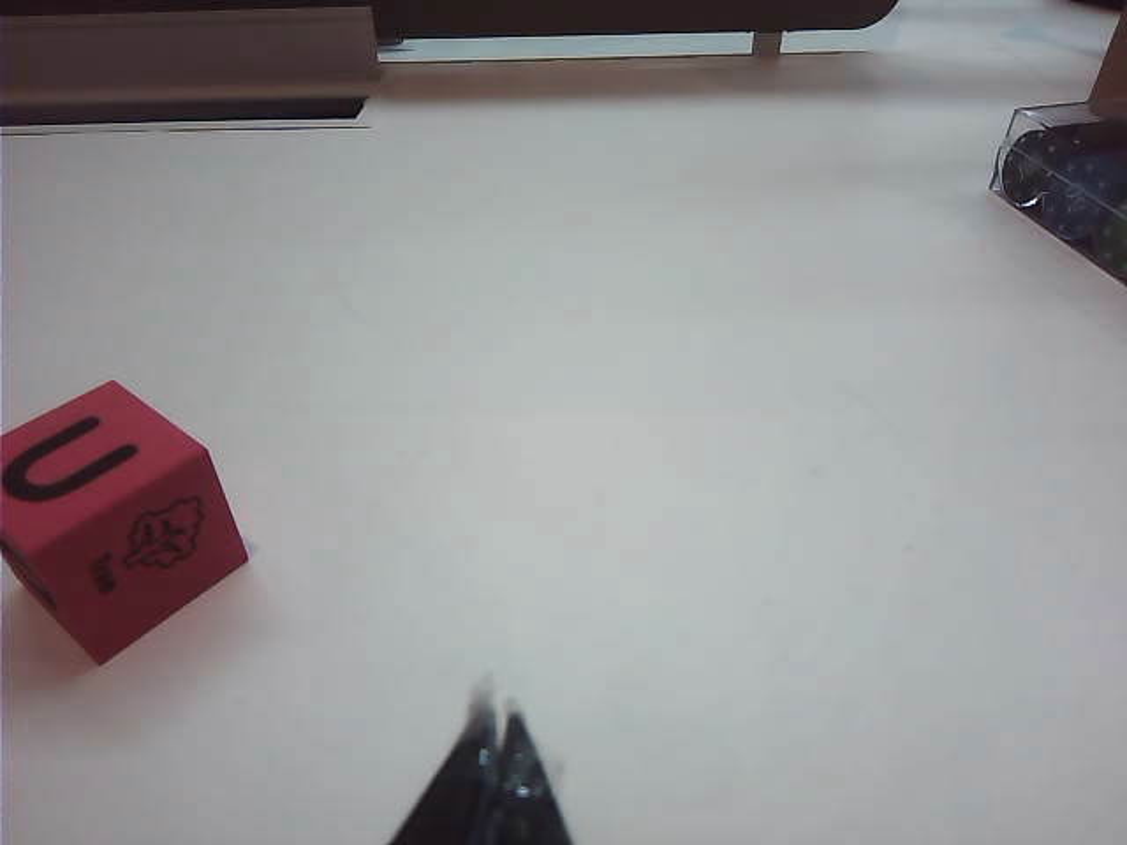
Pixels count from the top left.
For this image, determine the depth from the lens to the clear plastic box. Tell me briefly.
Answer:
41.6 cm or so.
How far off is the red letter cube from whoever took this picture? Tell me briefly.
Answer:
Roughly 21.7 cm.
